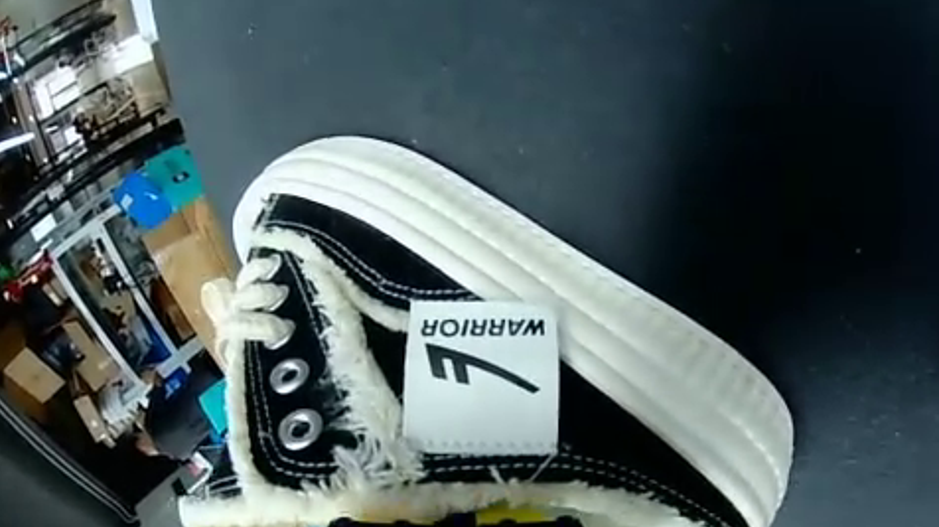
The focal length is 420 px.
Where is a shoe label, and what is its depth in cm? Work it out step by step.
Position in the image: (482, 360)
Opposite edges: (405, 378), (557, 378)
Size in pixels = 557 - 405 = 152 px
Physical size ≈ 3.4 cm
Distance = focal length · physical size / size in pixels = 420 · 3.4 / 152 = 9.4 cm
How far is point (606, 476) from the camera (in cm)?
7.9
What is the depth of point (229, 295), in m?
0.160
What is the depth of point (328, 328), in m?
0.111
